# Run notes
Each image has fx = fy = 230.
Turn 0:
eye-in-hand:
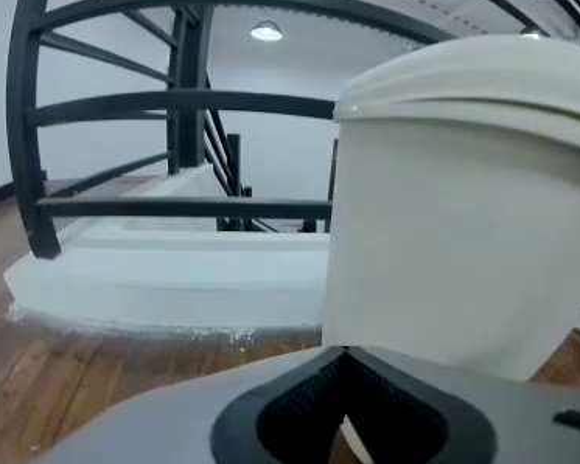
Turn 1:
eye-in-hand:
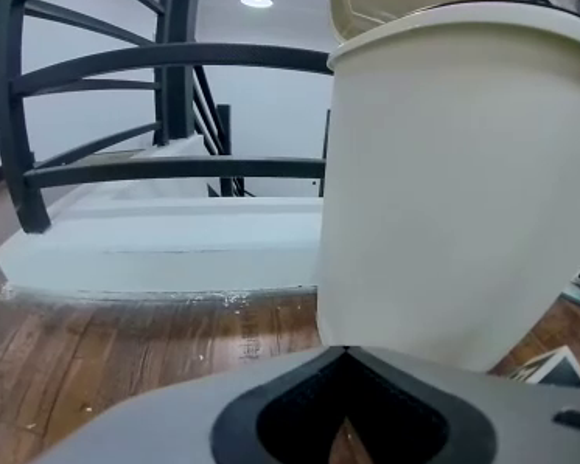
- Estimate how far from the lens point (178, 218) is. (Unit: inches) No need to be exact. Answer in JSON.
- {"estimate_in": 19}
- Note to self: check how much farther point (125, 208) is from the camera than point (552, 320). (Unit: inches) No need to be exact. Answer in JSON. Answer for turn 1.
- {"estimate_in": 10}
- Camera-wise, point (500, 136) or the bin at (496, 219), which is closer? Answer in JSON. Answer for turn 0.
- {"estimate": "point (500, 136)"}
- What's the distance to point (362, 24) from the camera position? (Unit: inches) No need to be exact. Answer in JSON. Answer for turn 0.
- {"estimate_in": 12}
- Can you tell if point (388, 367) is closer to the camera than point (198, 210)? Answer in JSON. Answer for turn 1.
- {"estimate": true}
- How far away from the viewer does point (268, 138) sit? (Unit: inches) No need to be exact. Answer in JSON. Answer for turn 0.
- {"estimate_in": 133}
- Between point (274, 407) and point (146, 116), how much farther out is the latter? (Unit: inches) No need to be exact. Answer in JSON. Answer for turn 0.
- {"estimate_in": 33}
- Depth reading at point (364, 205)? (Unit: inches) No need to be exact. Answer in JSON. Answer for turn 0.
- {"estimate_in": 6}
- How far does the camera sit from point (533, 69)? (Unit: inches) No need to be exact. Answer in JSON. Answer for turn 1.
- {"estimate_in": 2}
